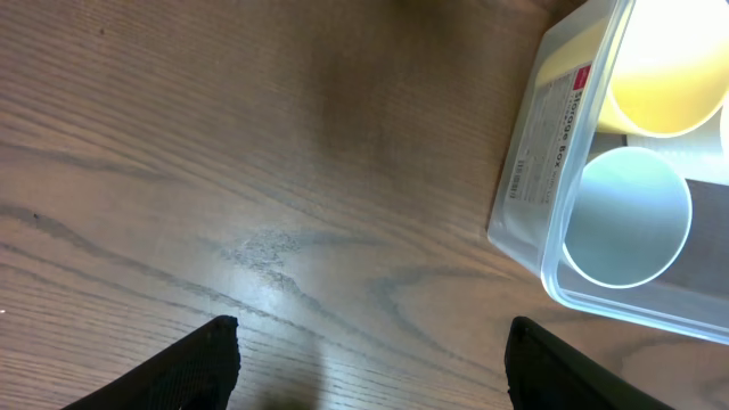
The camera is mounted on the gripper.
- How far is the point at <403, 289> from where the picture was taken? Report lengths in centimeters.
- Roughly 28.0 centimeters.
- Find the real distance, not the image one, between the point at <230, 54> and the point at <711, 330>. Report lengths in centimeters.
- Roughly 33.2 centimeters.
- How far off is the point at <230, 54> from whoever took this picture? Report lengths in centimeters.
- Roughly 24.6 centimeters.
- Say which is more distant from the camera: the point at <38, 228> or the point at <563, 309>.
- The point at <563, 309>.
